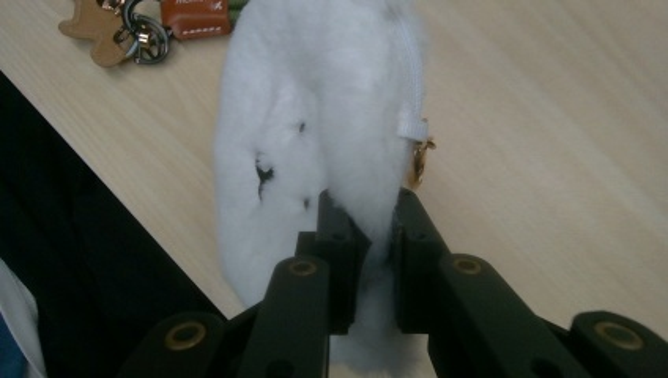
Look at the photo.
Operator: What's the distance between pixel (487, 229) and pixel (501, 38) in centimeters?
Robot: 9.4 centimeters
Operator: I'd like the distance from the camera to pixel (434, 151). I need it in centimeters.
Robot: 17.2 centimeters
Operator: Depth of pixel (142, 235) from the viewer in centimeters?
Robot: 21.9 centimeters
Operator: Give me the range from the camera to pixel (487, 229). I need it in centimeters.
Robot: 16.9 centimeters
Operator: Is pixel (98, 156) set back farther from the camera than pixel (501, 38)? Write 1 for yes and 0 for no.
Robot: 1
